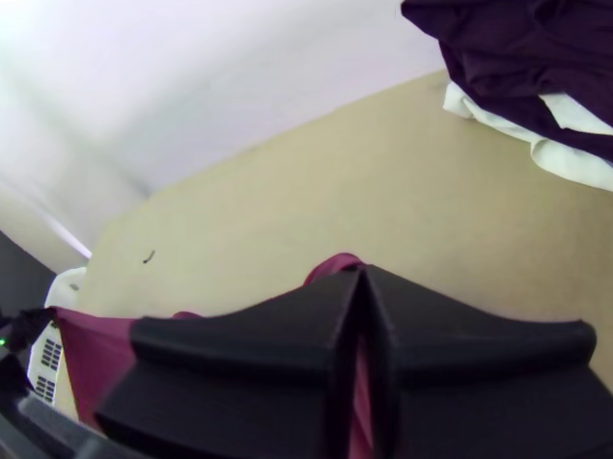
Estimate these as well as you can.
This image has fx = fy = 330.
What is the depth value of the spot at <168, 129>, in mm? Roughly 635 mm.
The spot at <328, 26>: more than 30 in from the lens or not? No.
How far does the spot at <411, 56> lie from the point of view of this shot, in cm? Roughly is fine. Roughly 45 cm.
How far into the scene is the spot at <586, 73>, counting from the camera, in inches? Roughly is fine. Roughly 5 in.
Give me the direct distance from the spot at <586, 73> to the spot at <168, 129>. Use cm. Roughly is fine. Roughly 70 cm.
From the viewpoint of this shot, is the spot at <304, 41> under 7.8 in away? No.
